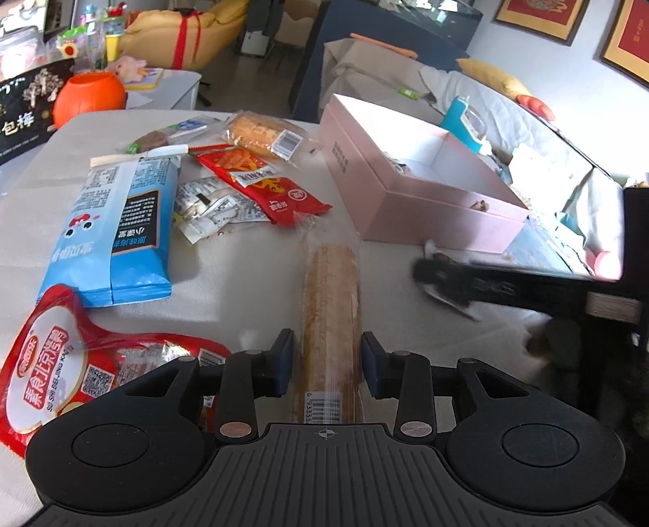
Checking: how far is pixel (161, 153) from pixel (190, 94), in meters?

0.78 m

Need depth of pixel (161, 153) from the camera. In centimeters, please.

22 cm

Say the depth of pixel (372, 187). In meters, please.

0.24 m

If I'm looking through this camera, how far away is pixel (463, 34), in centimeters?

153 cm

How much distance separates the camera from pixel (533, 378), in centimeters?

21 cm

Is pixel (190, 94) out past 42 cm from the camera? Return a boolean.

True

